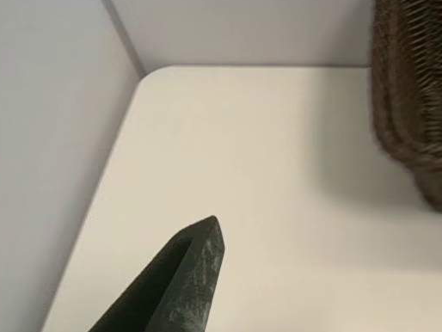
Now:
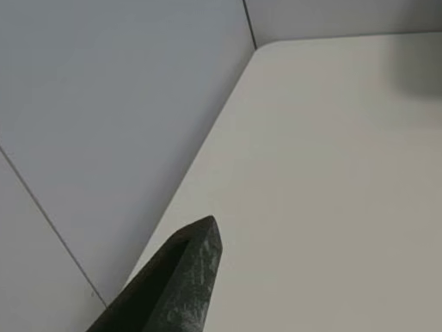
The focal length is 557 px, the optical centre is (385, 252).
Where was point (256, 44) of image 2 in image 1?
[140, 67]
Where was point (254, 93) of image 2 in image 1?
[138, 174]
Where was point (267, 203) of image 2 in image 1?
out of view
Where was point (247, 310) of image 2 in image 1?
out of view
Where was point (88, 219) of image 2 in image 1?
out of view
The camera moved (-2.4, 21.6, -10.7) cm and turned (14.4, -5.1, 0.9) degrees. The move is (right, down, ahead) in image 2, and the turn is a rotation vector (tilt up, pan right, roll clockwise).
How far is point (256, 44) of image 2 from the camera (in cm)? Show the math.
Match in image 1: (140, 67)
Lens distortion: small
Without the rotation = (140, 67) rotated by (-14.4, 5.1, -0.9) degrees = (206, 220)
Parallax in y = 220 - 44 = 176 px
Pixels from centre = 220 - 252 = -32 px
Depth = (focal length · move down - pixels from centre · move ahead) / parallax = (557 · 21.6 - (-32) · (-10.7)) / 176 = (12031.2 - 342.4) / 176 = 11688.8 / 176 = 66.4 cm
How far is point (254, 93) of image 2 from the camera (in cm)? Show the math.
Match in image 1: (138, 174)
Lens distortion: small
Without the rotation = (138, 174) rotated by (-14.4, 5.1, -0.9) degrees = (196, 318)
Parallax in y = 318 - 93 = 225 px
Pixels from centre = 318 - 252 = 66 px
Depth = (focal length · move down - pixels from centre · move ahead) / parallax = (557 · 21.6 - 66 · (-10.7)) / 225 = (12031.2 - (-706.2)) / 225 = 12737.4 / 225 = 56.6 cm
